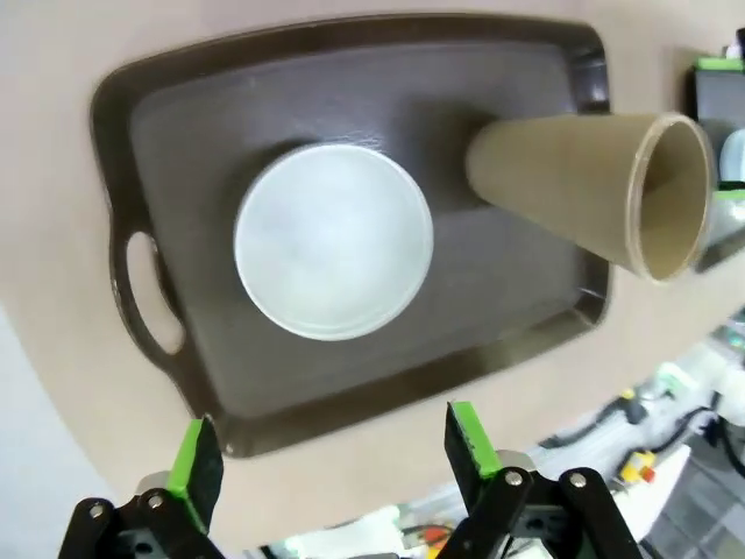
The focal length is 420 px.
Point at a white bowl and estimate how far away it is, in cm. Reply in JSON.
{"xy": [332, 239], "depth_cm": 27.7}
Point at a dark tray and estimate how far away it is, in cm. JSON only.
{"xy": [190, 121], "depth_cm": 23.6}
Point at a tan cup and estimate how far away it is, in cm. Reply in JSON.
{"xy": [617, 183], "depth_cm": 16.1}
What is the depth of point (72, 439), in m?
0.289
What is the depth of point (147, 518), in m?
0.083
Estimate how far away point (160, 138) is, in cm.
23.3
